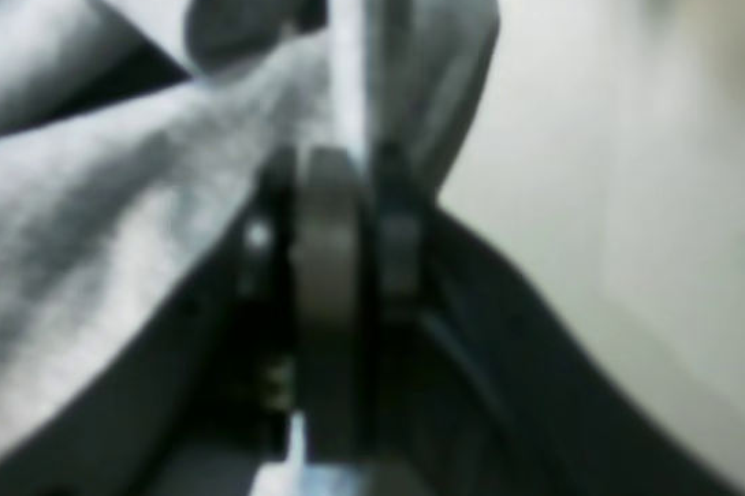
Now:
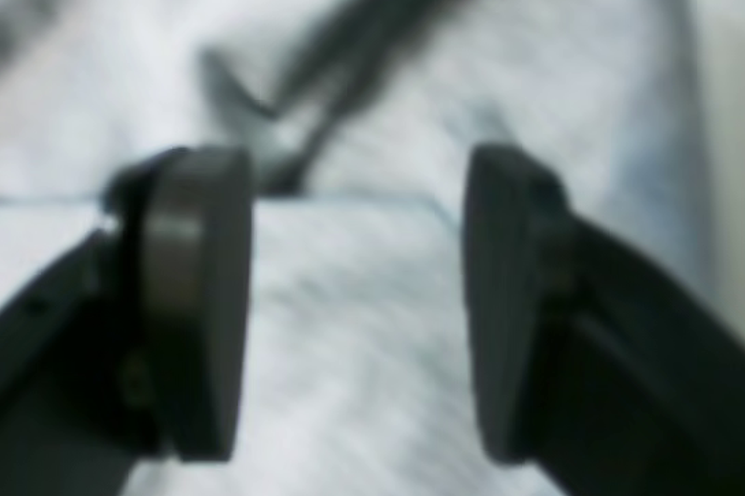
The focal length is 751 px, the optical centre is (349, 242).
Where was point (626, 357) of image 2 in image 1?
on the gripper
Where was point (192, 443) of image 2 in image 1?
on the gripper
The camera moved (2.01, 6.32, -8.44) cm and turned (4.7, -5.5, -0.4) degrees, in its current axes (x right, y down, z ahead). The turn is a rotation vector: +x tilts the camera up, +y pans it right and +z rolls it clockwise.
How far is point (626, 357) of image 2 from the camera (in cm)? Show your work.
Match in image 1: it moves with the camera, so can't triangulate
Estimated depth: about 7.3 cm
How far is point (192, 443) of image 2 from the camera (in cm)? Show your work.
Match in image 1: it moves with the camera, so can't triangulate
Estimated depth: about 9.4 cm
